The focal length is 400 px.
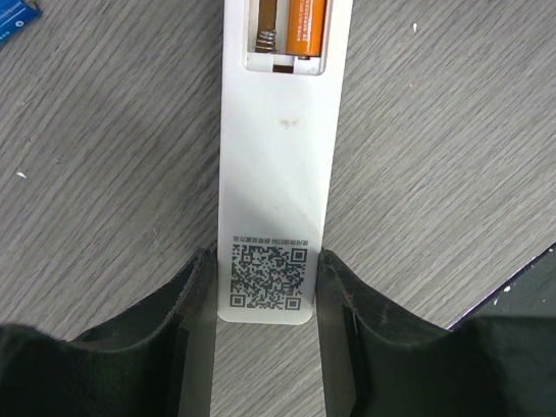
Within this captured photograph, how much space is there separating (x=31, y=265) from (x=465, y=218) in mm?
170

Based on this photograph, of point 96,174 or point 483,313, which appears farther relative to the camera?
point 483,313

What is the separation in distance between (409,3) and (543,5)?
0.151 ft

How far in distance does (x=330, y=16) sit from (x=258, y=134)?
0.04m

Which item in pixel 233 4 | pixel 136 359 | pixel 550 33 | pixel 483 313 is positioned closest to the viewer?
pixel 136 359

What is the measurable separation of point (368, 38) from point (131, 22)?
0.252ft

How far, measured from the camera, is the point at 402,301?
170 mm

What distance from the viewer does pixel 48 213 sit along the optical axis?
144 millimetres

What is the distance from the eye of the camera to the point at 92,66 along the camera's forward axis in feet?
0.42

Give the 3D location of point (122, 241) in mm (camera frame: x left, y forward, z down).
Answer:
(58, 150, 12)

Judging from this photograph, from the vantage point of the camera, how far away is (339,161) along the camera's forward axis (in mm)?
146

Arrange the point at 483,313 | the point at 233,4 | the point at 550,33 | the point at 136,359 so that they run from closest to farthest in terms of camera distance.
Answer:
the point at 136,359 → the point at 233,4 → the point at 550,33 → the point at 483,313

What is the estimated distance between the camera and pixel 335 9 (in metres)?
0.11

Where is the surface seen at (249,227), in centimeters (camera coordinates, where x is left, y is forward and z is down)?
(0.9, 13.1, 0.6)

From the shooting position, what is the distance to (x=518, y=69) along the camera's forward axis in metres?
0.14

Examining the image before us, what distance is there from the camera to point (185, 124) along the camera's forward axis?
137 millimetres

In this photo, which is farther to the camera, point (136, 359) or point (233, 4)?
point (233, 4)

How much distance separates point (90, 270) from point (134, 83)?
0.07 meters

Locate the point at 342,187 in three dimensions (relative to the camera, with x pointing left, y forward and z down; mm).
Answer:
(-24, 150, -8)

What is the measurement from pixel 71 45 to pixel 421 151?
0.12 m

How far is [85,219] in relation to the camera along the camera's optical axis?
14.6cm

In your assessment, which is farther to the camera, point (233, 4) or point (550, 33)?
point (550, 33)

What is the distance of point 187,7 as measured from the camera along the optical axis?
12.5 cm
